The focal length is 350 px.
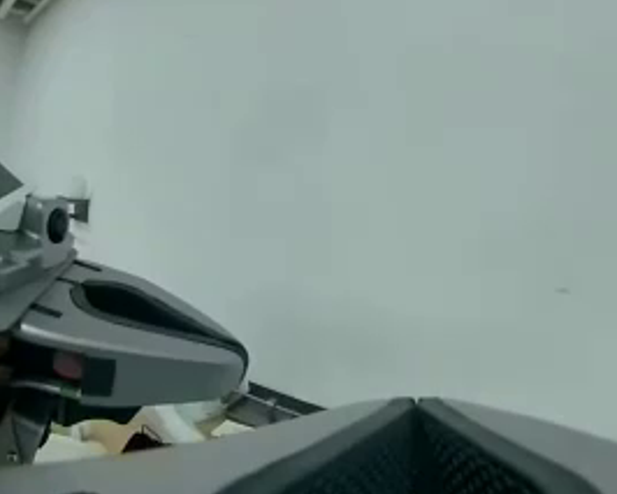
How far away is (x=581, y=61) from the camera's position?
457 mm

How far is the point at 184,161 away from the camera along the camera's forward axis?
1086 mm

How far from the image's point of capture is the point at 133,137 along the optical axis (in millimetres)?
1287

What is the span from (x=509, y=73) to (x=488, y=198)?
0.25m

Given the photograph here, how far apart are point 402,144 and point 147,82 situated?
1.07 metres

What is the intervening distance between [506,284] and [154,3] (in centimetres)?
165.9

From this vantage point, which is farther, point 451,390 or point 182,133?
point 182,133

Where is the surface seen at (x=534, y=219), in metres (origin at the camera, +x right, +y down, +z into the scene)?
(0.392, -0.047, 0.523)

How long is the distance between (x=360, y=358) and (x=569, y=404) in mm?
430

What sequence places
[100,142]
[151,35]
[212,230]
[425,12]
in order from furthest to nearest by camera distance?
[100,142] > [151,35] > [212,230] > [425,12]

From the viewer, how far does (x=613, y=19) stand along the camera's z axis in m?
0.41

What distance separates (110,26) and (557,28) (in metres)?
1.92

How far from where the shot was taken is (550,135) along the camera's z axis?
50.0 centimetres

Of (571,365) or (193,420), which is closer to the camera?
(571,365)

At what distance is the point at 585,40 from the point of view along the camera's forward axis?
0.45 m

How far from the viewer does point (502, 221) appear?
558 millimetres

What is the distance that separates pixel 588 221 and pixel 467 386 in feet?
1.26

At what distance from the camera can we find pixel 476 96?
578mm

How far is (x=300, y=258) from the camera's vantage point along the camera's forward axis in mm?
822

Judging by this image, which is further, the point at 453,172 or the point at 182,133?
the point at 182,133

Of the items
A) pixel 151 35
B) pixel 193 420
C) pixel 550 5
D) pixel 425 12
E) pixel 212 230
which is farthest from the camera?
pixel 151 35

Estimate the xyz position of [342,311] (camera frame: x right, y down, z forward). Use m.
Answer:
(0.070, 0.141, 0.758)

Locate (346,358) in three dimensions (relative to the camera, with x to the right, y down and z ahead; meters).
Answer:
(0.077, 0.245, 0.755)
